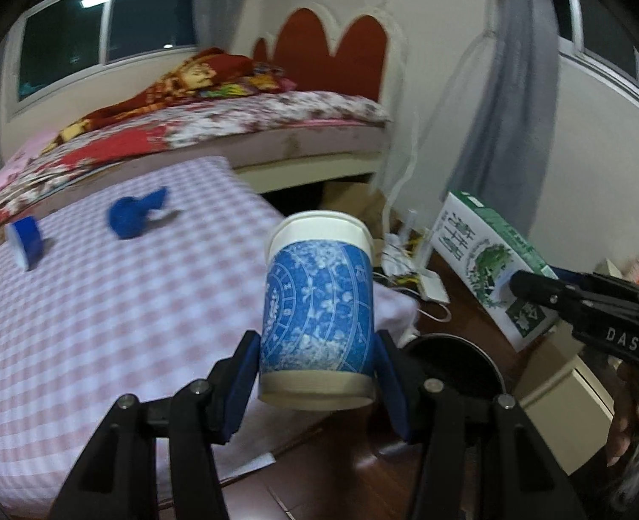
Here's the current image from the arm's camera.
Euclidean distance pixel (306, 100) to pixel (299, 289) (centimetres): 81.9
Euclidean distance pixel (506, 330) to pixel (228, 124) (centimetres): 69.7
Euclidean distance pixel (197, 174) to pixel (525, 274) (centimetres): 50.9
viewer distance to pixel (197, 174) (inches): 17.3
